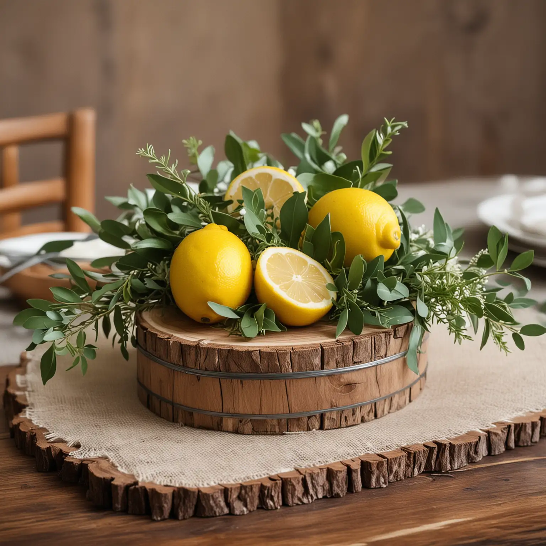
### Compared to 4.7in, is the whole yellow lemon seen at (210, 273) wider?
No

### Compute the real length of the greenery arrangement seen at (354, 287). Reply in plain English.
Roughly 15in.

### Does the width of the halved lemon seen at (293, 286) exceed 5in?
No

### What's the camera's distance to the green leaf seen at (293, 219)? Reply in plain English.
It's 31in away.

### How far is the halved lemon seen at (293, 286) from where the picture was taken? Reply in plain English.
30in from the camera.

